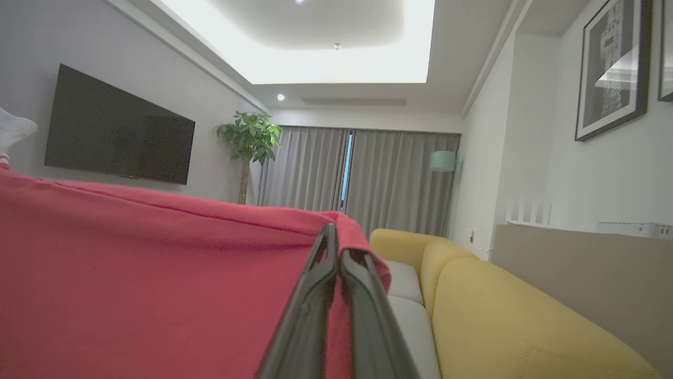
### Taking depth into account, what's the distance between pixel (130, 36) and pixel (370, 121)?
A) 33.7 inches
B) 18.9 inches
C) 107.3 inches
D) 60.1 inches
C) 107.3 inches

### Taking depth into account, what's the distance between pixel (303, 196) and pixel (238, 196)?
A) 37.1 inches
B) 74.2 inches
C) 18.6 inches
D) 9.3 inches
A) 37.1 inches

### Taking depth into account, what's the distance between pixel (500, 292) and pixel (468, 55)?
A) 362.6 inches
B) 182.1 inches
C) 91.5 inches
C) 91.5 inches

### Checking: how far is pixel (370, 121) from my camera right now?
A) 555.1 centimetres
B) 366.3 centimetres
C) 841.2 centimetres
B) 366.3 centimetres

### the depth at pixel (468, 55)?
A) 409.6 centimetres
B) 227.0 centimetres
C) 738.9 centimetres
B) 227.0 centimetres

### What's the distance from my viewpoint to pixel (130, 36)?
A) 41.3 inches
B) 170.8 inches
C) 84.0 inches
C) 84.0 inches

